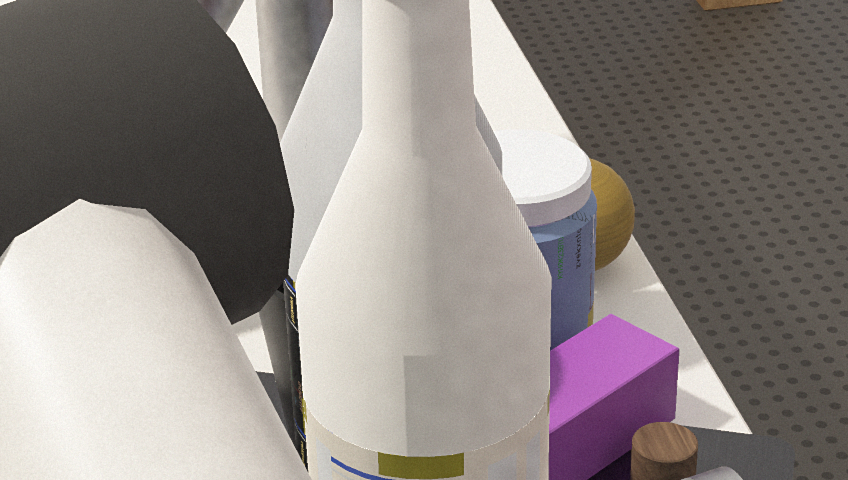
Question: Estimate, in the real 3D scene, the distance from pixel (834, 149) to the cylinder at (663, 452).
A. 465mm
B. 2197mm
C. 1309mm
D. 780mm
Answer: B. 2197mm

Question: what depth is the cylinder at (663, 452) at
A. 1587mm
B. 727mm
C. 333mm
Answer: B. 727mm

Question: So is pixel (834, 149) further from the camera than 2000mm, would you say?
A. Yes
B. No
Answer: A. Yes

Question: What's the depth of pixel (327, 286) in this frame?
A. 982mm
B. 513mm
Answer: B. 513mm

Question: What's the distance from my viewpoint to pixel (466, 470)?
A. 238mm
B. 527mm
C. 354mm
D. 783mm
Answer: B. 527mm

